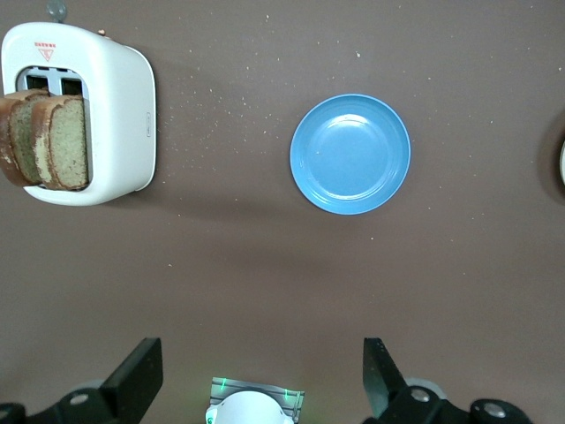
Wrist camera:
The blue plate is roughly 19.6 cm across.
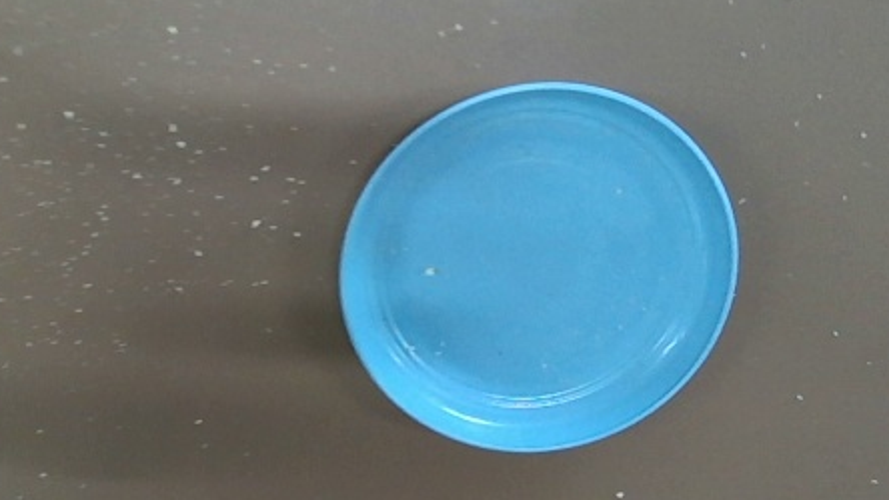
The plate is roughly 19.7 cm across.
